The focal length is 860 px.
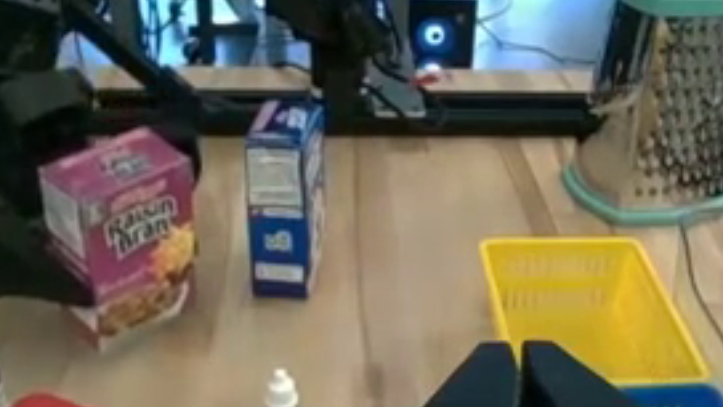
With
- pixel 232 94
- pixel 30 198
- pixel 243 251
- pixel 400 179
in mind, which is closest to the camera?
pixel 30 198

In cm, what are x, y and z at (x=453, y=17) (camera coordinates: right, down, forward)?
(26.4, -52.1, 243.9)

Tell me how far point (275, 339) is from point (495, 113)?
0.398m

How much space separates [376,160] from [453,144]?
86 mm

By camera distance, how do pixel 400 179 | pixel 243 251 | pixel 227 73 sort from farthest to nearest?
pixel 227 73 → pixel 400 179 → pixel 243 251

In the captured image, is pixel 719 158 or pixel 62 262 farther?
pixel 719 158

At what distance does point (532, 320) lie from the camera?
58.9 cm

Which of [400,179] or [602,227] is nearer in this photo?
[602,227]

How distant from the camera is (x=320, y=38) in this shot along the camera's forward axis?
31.63 inches

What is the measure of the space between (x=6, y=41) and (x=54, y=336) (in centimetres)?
19.4

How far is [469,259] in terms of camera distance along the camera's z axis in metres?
0.667

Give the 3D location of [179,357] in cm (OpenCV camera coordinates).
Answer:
(-11.5, 10.0, 56.5)

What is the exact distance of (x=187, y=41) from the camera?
2.977 meters

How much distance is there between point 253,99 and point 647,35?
0.401 metres

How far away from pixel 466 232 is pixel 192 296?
8.84 inches

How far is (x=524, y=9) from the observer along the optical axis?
135.24 inches

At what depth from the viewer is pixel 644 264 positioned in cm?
55.4

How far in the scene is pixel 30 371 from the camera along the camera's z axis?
0.555m

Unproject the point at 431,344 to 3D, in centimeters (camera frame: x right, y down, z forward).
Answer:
(4.9, 9.5, 57.7)

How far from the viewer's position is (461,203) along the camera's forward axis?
747 millimetres

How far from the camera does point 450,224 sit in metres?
0.715

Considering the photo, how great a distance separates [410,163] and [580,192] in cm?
16.2

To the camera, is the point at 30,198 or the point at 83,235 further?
the point at 30,198
